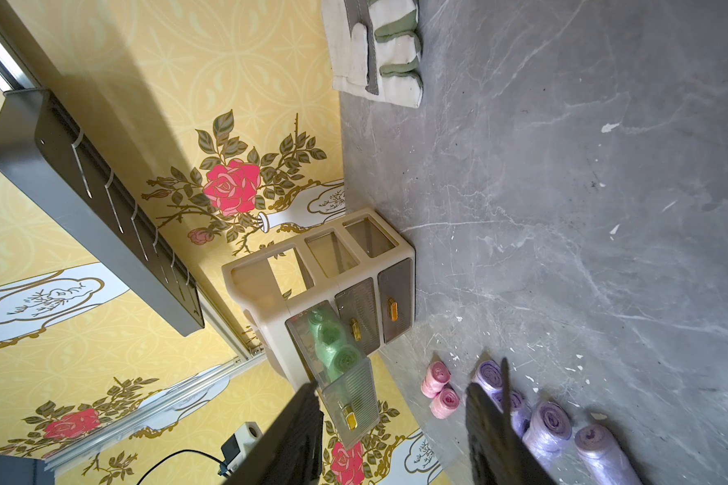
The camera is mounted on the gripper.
EE-frame delta to the lilac roll at 546,438 (cm) = right: 17 / down: 22 / forward: 11
